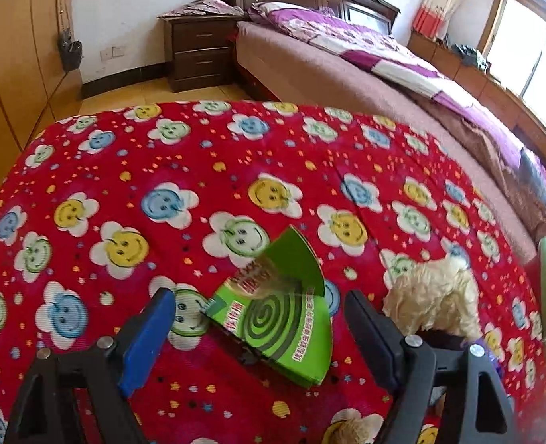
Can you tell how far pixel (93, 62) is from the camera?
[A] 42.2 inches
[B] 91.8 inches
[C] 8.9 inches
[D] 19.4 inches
A
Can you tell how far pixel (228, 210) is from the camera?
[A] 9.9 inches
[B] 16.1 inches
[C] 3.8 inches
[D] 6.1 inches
D
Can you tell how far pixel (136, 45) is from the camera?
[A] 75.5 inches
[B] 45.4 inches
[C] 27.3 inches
B
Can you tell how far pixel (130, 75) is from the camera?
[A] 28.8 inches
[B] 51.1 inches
B
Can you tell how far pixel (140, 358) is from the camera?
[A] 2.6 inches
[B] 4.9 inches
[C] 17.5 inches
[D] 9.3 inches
A
